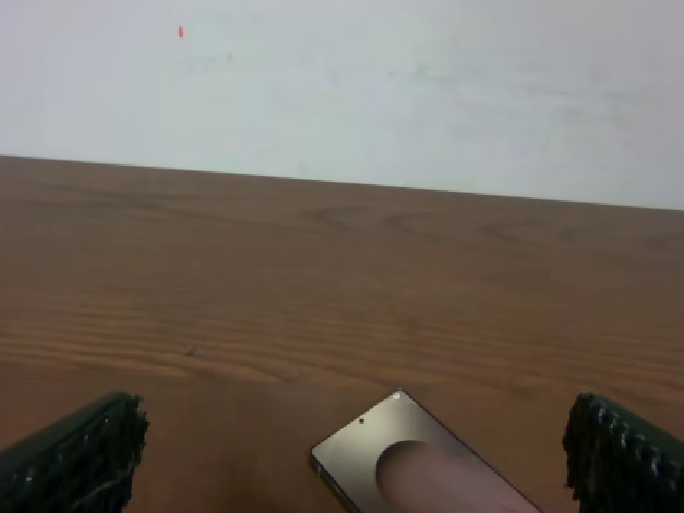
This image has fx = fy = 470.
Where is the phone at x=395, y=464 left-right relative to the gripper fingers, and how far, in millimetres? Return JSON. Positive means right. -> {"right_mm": 21}
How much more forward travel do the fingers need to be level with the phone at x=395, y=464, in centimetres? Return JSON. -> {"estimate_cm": 11.6}
